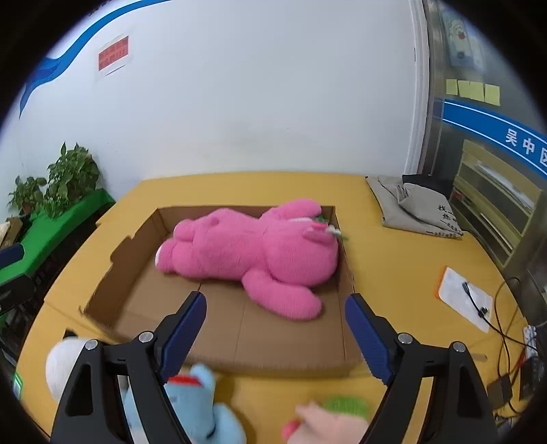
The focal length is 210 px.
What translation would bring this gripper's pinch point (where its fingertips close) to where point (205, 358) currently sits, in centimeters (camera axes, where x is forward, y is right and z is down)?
(8.0, -8.2, 10.8)

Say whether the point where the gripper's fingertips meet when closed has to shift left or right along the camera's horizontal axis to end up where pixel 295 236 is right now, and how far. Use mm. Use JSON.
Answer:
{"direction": "right", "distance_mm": 32}

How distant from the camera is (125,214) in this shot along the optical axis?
2.128 feet

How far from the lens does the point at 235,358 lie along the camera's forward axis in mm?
280

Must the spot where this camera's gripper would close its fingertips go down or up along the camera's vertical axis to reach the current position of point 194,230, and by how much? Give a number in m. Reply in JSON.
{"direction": "up", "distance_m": 0.049}

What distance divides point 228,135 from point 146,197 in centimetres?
43.2

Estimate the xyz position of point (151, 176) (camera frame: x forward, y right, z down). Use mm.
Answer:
(916, -624, -303)

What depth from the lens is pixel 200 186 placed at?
0.797 metres

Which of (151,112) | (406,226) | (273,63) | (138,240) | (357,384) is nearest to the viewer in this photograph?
(357,384)

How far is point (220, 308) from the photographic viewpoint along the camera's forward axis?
352 mm

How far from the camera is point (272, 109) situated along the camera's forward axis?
72.1 centimetres

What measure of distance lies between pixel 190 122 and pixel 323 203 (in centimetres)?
64.9

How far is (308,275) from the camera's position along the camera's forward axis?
13.30 inches

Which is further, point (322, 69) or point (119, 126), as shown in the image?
point (119, 126)

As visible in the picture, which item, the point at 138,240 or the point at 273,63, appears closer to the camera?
the point at 138,240

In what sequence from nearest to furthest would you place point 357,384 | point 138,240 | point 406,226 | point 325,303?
point 357,384 → point 325,303 → point 138,240 → point 406,226

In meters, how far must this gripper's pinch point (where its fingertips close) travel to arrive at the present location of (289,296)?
0.210

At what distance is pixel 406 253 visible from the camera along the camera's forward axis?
457 mm

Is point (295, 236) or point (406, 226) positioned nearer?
point (295, 236)

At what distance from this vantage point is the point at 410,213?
1.784ft

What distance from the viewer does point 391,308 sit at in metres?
0.341

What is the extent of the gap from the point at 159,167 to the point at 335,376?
1.057 metres

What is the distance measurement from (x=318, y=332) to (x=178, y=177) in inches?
35.30

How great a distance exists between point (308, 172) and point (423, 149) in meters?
0.569

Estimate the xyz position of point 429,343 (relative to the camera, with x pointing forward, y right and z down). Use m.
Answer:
(0.266, 0.281, 0.195)

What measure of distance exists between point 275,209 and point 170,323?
1.257ft

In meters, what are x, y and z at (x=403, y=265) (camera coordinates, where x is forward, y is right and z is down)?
(0.426, 0.302, 0.070)
